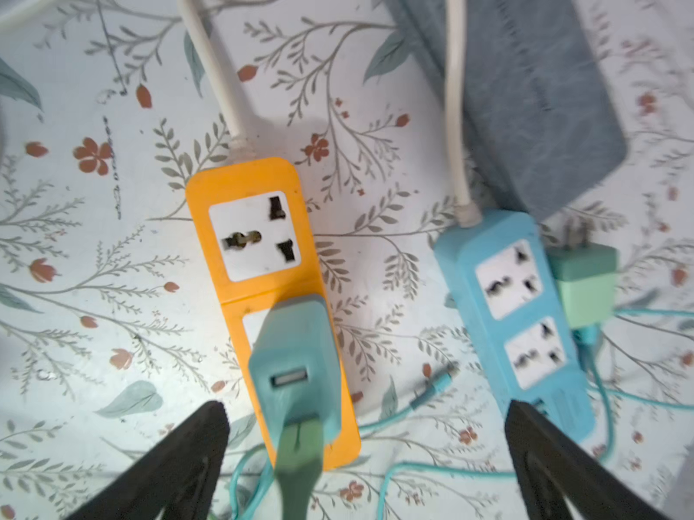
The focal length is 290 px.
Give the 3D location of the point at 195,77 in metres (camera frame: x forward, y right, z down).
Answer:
(0.150, -0.075, -0.085)

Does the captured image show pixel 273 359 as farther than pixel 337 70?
No

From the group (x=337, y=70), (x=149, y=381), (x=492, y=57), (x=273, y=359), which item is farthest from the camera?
(x=149, y=381)

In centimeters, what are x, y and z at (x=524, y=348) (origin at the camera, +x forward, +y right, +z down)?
(16.9, 10.7, 5.0)

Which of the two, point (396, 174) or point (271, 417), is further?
point (396, 174)

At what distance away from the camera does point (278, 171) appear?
0.134m

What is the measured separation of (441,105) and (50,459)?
29.3 cm

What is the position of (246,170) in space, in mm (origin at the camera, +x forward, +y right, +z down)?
(132, -44, -37)

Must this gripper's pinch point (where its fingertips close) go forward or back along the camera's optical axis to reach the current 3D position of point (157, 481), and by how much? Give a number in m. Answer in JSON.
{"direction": "back", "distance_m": 0.025}

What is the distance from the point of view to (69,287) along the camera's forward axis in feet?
0.533

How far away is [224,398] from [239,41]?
18.6 centimetres

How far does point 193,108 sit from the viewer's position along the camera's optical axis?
15.2cm

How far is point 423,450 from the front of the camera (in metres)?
0.211

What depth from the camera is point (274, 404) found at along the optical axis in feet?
0.336

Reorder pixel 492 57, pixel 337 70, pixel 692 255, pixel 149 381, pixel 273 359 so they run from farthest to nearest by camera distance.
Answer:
1. pixel 692 255
2. pixel 149 381
3. pixel 337 70
4. pixel 492 57
5. pixel 273 359

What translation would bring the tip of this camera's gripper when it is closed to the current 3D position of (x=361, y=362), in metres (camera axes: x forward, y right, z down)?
(0.095, 0.003, 0.013)

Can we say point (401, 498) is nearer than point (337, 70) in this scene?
No

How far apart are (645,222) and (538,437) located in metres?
0.219

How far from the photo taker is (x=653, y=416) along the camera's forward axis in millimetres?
235

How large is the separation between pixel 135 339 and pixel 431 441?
0.201 meters

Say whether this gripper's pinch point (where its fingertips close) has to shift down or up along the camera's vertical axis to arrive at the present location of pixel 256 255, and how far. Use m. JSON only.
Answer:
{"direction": "up", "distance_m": 0.051}

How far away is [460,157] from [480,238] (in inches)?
1.66

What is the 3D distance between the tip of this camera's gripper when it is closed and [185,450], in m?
0.052

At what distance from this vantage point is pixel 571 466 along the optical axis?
6.6 cm

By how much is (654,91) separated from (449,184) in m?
0.158

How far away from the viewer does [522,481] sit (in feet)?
0.284

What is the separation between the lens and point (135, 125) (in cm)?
15.1
